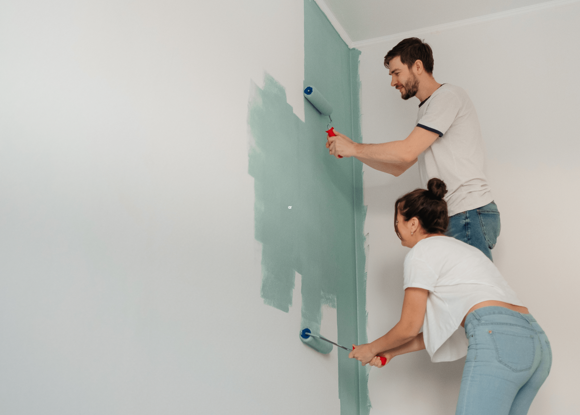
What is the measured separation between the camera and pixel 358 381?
2.26 meters

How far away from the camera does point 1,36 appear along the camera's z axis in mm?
782

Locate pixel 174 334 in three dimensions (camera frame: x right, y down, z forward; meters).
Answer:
(-0.27, 0.30, 1.07)

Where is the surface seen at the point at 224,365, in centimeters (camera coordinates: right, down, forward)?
(-18, 43, 124)

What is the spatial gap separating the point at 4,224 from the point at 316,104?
1460 mm

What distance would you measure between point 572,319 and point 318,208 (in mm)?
1239

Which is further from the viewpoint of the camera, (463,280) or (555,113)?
(555,113)

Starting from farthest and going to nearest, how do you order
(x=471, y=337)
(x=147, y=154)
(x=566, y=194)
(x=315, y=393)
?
(x=566, y=194) > (x=315, y=393) > (x=471, y=337) > (x=147, y=154)

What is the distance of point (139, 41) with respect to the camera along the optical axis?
106 cm

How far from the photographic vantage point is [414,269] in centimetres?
144

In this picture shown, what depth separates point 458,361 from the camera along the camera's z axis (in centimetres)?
212

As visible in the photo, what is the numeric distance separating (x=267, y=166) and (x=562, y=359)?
1573 mm

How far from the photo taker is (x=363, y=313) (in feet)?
7.69

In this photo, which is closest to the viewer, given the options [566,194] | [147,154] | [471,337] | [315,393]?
[147,154]

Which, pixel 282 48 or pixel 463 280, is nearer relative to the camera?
pixel 463 280

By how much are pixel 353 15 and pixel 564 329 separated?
1.86 m

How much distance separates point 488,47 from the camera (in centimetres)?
241

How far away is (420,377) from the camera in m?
2.18

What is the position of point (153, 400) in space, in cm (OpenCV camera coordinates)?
(-30, 42, 99)

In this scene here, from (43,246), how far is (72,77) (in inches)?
13.2

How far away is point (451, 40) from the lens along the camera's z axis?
2496mm

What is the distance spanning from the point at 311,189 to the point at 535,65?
1373 mm

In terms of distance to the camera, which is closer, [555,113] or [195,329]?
[195,329]
